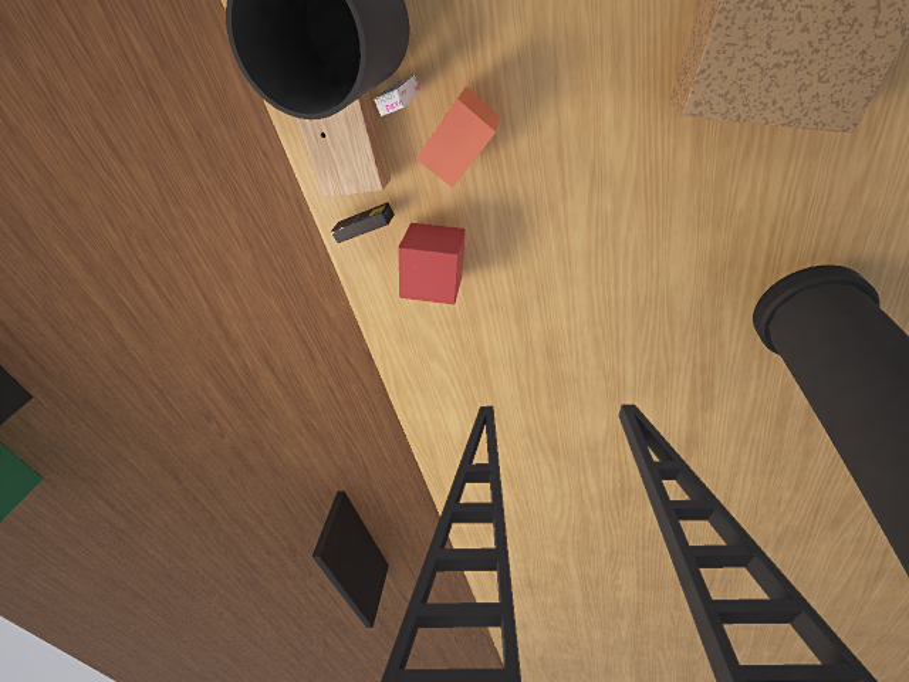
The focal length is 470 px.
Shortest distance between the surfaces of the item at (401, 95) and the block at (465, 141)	2.5 cm
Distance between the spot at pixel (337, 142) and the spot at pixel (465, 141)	10.6 cm
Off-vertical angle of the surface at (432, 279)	90°
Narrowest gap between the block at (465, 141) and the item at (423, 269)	5.3 cm
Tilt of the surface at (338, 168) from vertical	90°
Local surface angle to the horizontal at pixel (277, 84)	90°
